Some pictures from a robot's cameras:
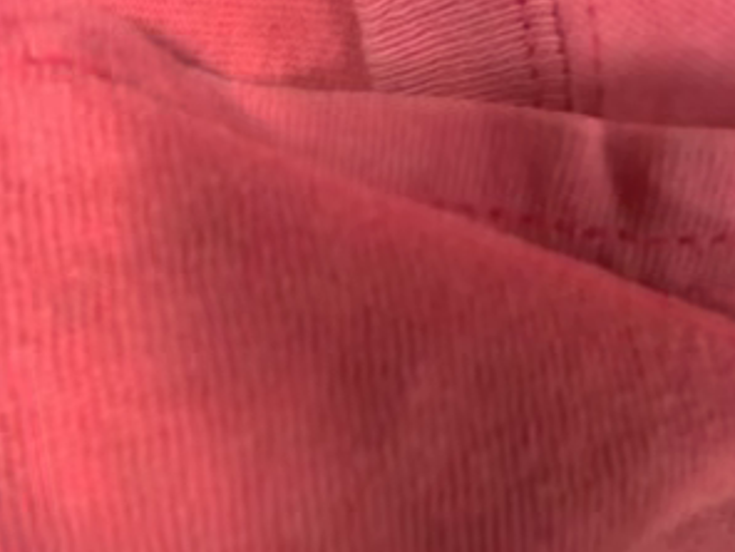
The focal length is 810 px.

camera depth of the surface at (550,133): 8.9 cm
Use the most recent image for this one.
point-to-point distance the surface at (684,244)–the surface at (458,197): 2.8 cm
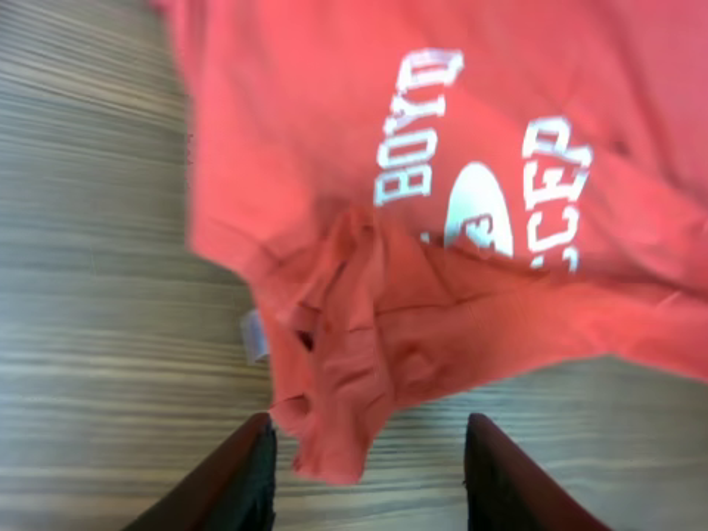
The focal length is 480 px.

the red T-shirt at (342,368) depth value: 28.5 cm
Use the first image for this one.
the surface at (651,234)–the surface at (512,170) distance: 1.8 cm
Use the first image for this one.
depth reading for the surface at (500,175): 8.8 cm
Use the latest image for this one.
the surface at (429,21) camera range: 28.4 cm
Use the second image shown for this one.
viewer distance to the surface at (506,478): 6.6 cm
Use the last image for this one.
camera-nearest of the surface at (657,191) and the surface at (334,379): the surface at (334,379)
